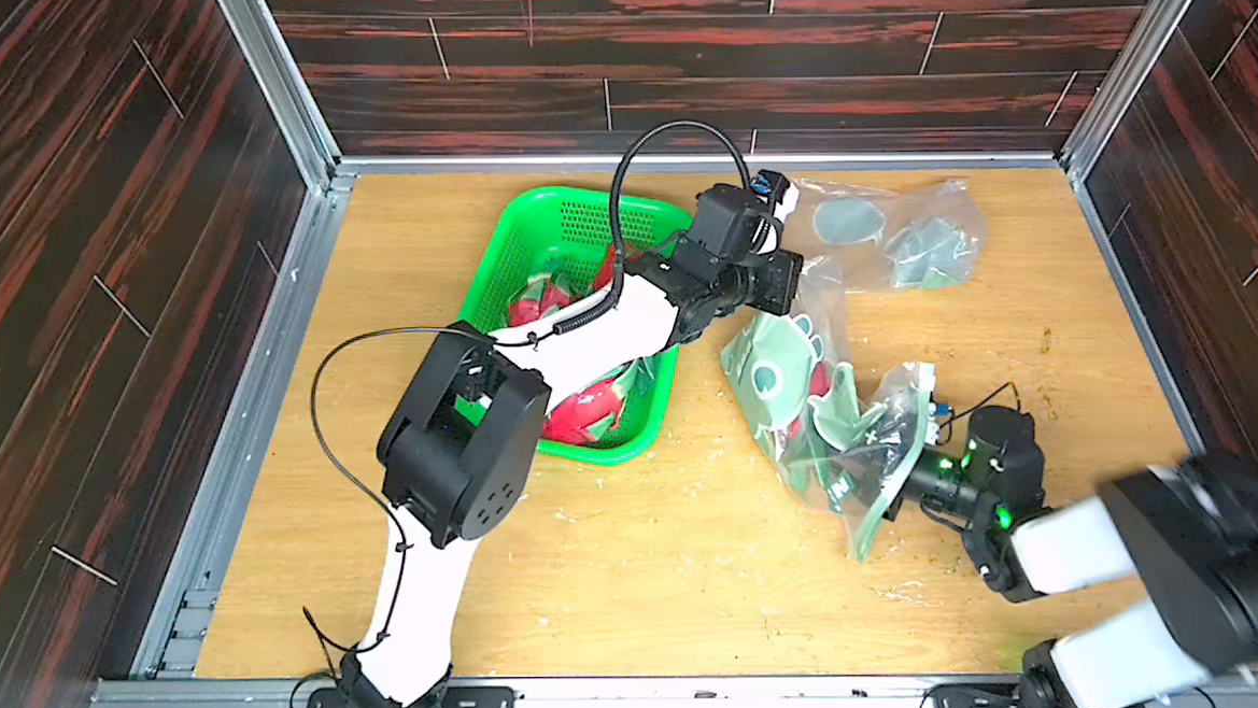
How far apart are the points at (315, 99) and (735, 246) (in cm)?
75.5
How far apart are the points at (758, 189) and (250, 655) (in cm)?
71.0
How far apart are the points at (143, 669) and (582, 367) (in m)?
0.65
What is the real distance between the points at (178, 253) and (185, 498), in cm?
29.0
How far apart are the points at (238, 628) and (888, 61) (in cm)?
104.2
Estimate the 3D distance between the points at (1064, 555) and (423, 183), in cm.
99.5
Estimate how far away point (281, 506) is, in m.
0.89
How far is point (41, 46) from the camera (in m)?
0.71
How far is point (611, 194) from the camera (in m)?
0.83
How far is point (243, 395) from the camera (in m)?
1.03
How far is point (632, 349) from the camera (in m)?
0.69
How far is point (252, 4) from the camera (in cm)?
102.0
